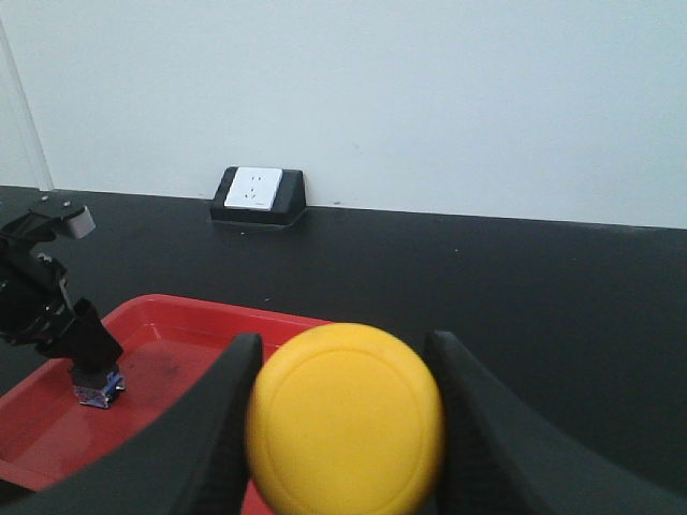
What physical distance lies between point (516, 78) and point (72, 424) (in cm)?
69.7

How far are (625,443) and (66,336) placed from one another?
0.474 meters

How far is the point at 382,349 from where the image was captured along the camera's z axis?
0.105 m

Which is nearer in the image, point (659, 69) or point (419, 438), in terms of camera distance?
point (419, 438)

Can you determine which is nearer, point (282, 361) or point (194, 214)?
point (282, 361)

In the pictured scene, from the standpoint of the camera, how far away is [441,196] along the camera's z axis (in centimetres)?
88.4

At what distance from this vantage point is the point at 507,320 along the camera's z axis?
2.025ft

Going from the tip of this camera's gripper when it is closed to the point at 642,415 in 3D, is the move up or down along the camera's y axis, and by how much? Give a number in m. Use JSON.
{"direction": "down", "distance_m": 0.125}

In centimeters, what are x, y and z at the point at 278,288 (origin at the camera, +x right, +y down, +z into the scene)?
(-8.5, 6.2, 71.1)

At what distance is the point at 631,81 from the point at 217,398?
800mm

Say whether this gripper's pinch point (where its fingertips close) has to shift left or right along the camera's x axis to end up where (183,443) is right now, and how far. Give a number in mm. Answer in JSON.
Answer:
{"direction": "left", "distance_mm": 22}

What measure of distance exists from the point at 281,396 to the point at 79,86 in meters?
1.056

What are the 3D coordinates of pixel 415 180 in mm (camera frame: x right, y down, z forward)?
(122, -101, 884)

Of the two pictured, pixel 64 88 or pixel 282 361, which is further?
pixel 64 88

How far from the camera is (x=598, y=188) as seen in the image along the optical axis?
31.74 inches

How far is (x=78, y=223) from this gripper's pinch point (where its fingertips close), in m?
0.402

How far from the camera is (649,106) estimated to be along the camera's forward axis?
2.420ft

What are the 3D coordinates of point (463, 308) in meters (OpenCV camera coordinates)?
(0.146, 0.081, 0.644)

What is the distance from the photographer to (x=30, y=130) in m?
1.068

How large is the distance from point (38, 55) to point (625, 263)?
3.406ft

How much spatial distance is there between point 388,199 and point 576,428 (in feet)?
1.704

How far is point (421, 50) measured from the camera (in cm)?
78.8

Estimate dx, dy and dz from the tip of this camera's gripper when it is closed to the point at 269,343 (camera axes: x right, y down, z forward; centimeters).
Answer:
(-8.1, 8.4, 47.3)

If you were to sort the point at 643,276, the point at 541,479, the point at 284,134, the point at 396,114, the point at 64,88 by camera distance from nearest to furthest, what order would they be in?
the point at 541,479 < the point at 643,276 < the point at 396,114 < the point at 284,134 < the point at 64,88

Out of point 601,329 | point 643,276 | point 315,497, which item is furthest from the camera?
point 643,276

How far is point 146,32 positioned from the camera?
0.902m

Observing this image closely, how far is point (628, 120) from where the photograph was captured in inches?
29.63
